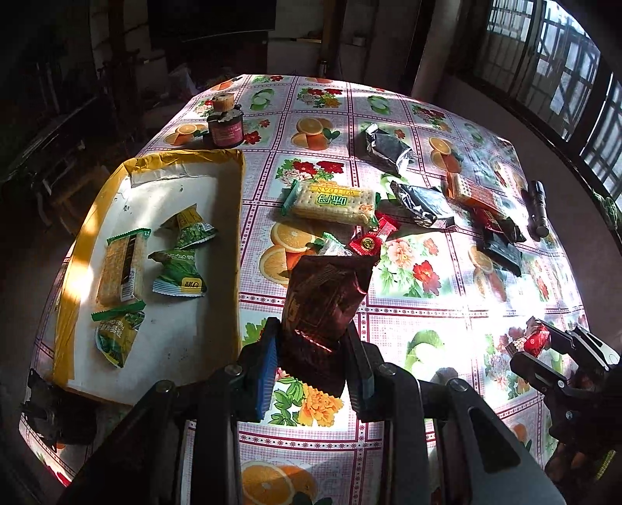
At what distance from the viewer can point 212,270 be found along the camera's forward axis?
0.221 metres

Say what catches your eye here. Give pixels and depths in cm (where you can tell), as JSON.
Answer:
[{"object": "maroon packet", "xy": [323, 299], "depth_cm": 10.1}, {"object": "tray", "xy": [233, 241]}]

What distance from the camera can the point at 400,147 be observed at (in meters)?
0.339

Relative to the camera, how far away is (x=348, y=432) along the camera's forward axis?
0.152m

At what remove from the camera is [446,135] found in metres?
0.385

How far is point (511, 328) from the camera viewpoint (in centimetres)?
20.8

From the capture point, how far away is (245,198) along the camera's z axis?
0.925ft

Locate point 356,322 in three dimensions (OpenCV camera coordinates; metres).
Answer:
(0.042, 0.055, 0.207)

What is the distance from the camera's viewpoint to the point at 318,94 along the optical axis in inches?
16.24

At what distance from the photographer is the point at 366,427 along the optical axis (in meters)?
0.155

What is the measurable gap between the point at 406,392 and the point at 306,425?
12.8 centimetres

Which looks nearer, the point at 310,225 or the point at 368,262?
the point at 368,262

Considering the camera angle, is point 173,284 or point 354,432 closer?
point 354,432

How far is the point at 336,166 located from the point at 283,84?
11.90 inches

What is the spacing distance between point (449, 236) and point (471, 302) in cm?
9.4

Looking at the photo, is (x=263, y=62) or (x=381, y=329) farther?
(x=263, y=62)

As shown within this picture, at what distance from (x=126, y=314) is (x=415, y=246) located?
31.0cm

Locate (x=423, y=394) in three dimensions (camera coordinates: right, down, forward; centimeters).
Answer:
(3.9, 4.6, 6.7)
